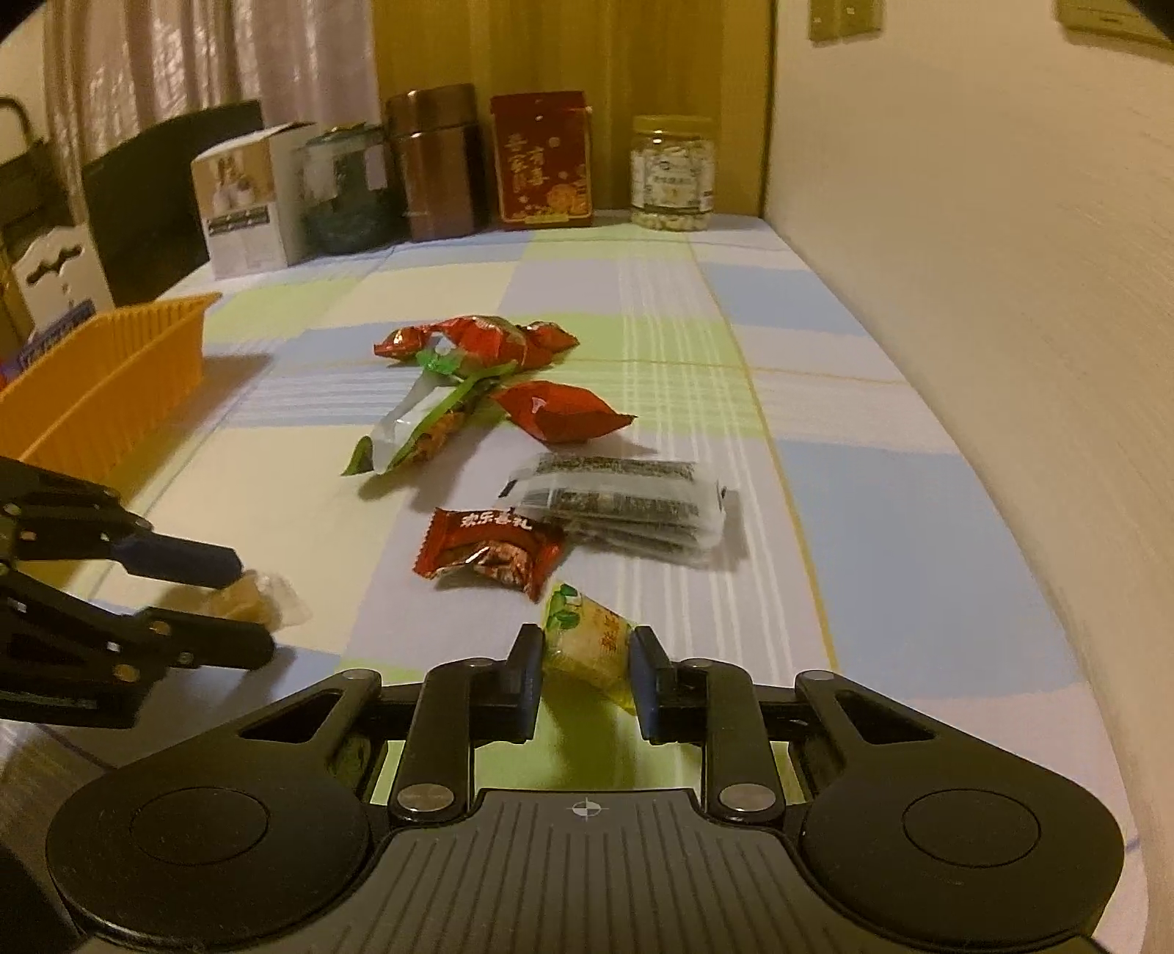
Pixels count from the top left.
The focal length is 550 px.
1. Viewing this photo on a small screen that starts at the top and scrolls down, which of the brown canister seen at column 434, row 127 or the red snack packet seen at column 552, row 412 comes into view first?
The brown canister
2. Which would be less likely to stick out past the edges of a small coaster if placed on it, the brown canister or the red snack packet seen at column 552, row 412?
The red snack packet
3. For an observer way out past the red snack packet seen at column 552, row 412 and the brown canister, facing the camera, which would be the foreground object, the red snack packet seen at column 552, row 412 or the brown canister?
The brown canister
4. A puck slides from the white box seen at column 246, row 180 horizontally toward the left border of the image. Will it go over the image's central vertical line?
No
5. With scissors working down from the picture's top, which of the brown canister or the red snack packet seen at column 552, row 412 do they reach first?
The brown canister
